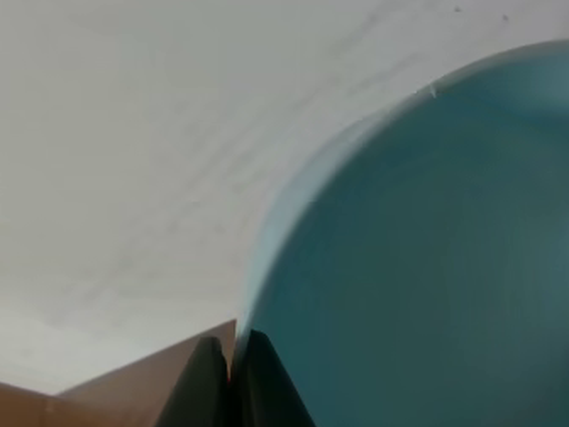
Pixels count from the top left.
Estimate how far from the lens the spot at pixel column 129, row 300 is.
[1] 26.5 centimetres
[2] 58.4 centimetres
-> 2
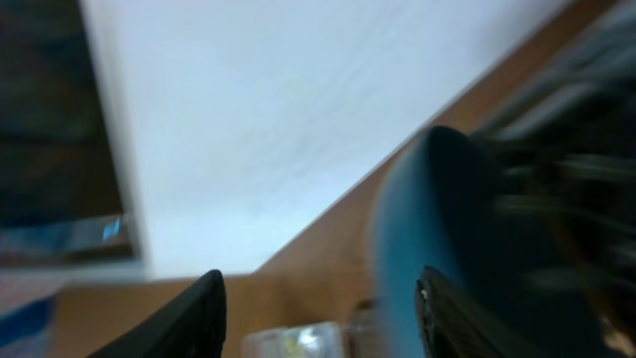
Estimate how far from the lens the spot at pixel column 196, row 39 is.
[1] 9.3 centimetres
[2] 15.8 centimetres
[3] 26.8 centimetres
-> 3
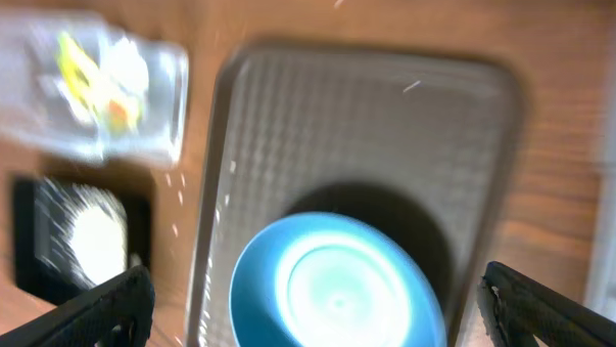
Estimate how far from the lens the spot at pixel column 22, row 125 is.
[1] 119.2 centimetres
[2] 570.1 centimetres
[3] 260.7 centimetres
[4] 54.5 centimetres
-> 4
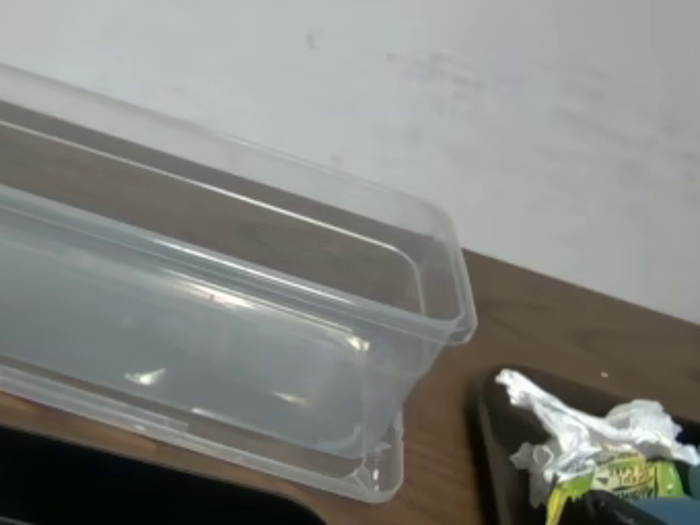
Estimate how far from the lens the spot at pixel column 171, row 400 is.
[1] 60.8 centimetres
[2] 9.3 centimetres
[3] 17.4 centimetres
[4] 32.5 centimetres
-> 4
